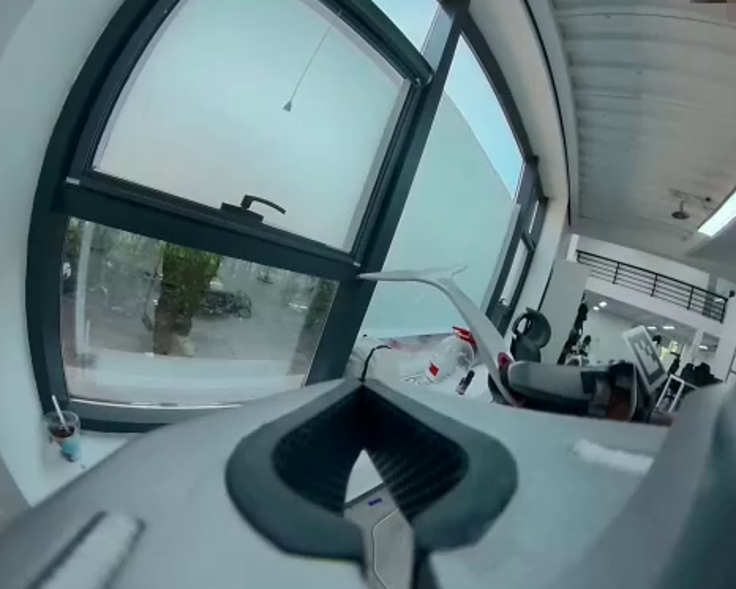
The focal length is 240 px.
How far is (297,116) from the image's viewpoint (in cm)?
54.4

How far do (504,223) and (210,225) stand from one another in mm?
2146

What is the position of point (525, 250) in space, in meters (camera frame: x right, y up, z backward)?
(1.822, 0.467, -2.446)

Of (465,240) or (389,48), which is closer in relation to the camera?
(389,48)

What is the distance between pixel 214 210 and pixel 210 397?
2.215 ft

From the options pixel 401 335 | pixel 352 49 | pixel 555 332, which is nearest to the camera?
pixel 352 49

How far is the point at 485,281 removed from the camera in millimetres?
1957

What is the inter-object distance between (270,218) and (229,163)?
0.616 ft

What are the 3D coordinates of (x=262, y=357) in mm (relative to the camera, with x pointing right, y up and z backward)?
(-393, -247, -853)

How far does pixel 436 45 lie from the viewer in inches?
26.25

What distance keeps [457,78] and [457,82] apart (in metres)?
0.027

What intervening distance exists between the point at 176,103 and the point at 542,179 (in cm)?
308.5

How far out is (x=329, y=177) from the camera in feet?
2.270

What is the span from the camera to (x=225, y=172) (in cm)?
49.4

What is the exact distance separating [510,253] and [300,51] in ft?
7.178

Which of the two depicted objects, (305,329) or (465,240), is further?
(465,240)

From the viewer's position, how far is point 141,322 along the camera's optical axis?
0.531m

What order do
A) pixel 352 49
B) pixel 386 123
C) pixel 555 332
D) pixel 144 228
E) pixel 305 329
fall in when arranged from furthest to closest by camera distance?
pixel 555 332 > pixel 305 329 > pixel 386 123 > pixel 352 49 > pixel 144 228

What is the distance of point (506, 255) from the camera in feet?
6.465

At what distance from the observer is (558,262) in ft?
8.075

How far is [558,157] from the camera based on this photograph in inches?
64.35

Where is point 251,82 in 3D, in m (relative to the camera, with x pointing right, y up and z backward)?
(-0.300, 0.537, -0.428)

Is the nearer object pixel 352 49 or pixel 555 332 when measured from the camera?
pixel 352 49
